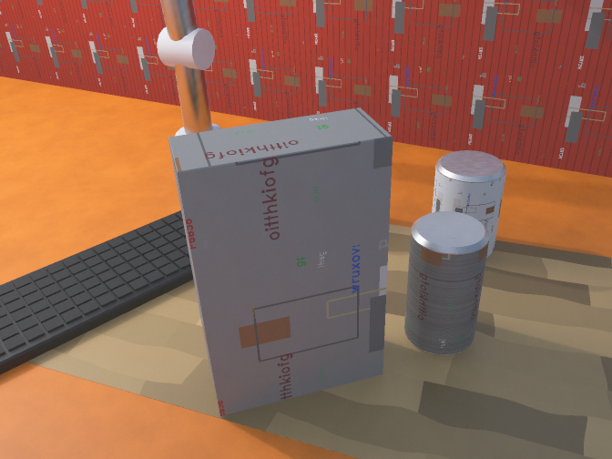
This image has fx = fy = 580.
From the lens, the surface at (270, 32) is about 45.9in away.
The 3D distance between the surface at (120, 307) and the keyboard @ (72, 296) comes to 2.3in.
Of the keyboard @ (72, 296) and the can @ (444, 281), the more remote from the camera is the keyboard.
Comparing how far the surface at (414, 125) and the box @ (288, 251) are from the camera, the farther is the surface at (414, 125).
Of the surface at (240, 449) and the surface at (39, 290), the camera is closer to the surface at (240, 449).
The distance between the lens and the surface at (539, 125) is 39.5in.
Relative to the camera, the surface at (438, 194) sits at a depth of 25.1in.
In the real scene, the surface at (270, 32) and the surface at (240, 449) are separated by 35.8in, point to point.
